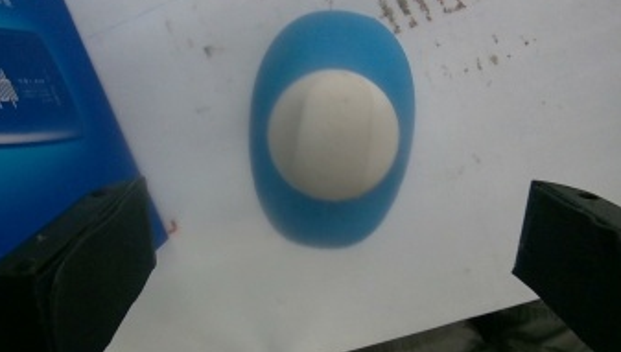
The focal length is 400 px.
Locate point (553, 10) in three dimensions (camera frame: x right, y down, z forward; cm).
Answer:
(15.8, -10.8, 26.3)

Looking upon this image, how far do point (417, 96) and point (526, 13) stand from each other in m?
0.09

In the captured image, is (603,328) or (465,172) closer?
(603,328)

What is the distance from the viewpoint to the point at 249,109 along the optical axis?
0.932 feet

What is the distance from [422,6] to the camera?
26.5 cm

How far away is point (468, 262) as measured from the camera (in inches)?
12.13

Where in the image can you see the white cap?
[330, 135]

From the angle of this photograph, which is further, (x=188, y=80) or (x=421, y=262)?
(x=421, y=262)

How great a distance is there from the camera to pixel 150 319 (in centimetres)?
32.8

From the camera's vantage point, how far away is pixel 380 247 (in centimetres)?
30.8

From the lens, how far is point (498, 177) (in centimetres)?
29.2

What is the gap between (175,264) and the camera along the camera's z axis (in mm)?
316

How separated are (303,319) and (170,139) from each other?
0.578 ft

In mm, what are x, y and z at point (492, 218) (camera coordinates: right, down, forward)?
(133, 31, 299)

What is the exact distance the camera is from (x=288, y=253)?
311 millimetres

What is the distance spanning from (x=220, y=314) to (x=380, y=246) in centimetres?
14.1

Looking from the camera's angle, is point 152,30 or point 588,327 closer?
point 588,327

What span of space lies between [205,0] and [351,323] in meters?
0.27
